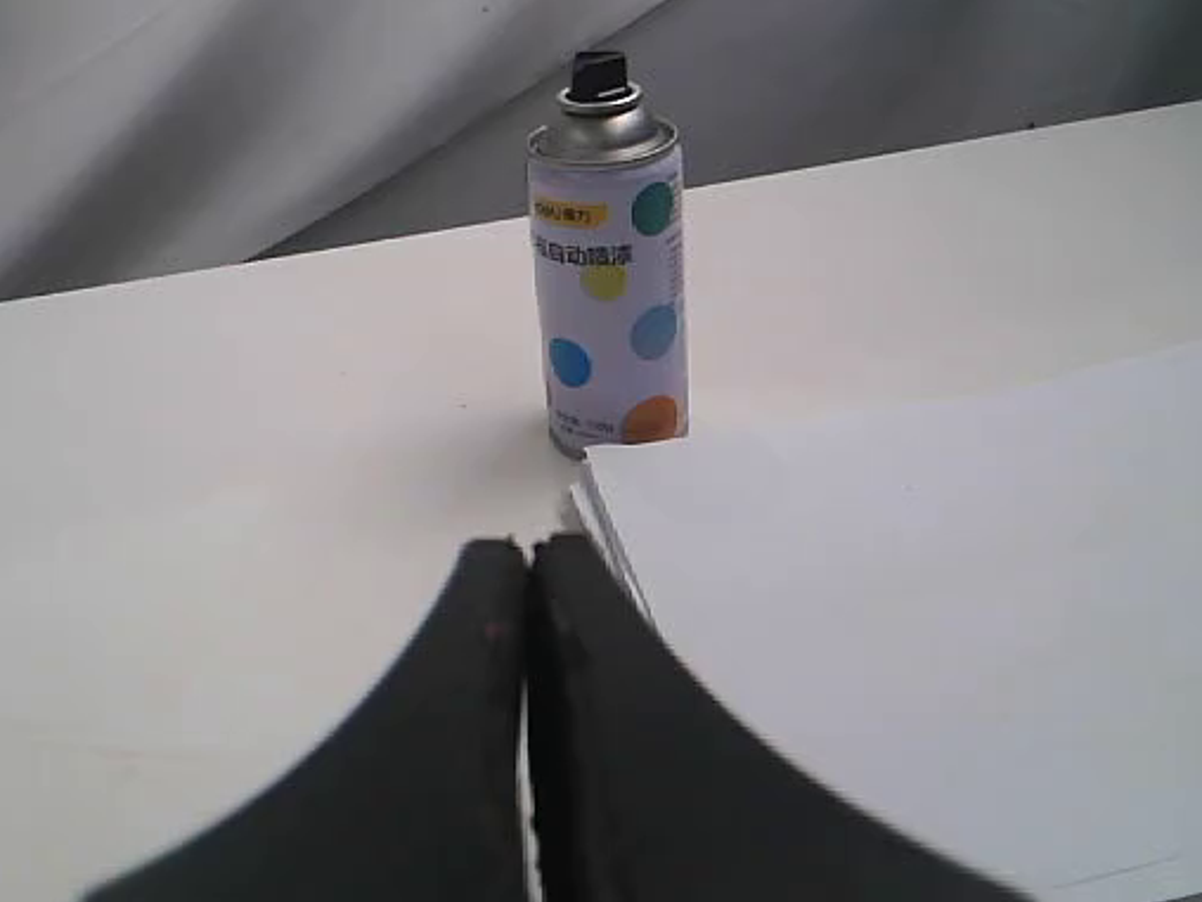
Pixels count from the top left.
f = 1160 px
Width of the spray can at (604, 162) please.

2.2 inches.

how big is the spray can at (604, 162) lengthwise

6.0 inches.

